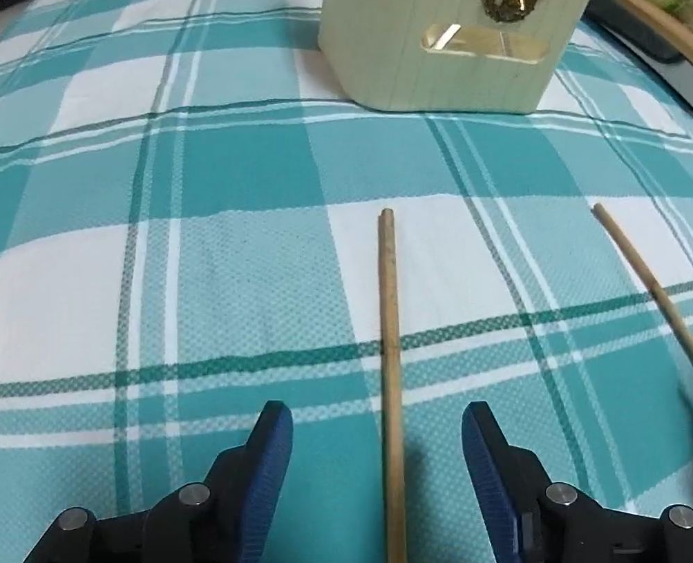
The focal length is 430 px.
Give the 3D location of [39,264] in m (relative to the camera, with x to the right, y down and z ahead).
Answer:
(-0.149, -0.010, 0.167)

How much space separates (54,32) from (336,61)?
0.330m

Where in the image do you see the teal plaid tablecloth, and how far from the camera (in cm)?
(32, 330), 14.9 cm

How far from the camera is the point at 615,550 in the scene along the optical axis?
0.058m

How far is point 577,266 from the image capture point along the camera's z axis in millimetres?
204

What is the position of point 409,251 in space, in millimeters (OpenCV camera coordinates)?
(29, -14, 193)

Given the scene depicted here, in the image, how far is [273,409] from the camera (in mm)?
113

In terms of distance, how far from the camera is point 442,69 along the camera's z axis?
0.774 feet

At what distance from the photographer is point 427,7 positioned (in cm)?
19.7

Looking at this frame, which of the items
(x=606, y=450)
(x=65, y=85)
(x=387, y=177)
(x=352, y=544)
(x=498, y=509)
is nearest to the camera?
(x=498, y=509)

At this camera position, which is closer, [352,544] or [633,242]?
[352,544]

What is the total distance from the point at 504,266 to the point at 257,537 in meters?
0.164

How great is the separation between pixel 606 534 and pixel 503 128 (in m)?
0.267

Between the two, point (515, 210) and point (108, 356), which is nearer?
point (108, 356)

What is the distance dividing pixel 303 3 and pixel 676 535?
458 millimetres

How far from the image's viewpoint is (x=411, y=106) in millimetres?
256

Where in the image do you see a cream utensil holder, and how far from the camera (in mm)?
(445,32), 216 mm

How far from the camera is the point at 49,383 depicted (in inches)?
5.43

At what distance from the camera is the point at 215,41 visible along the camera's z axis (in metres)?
0.295
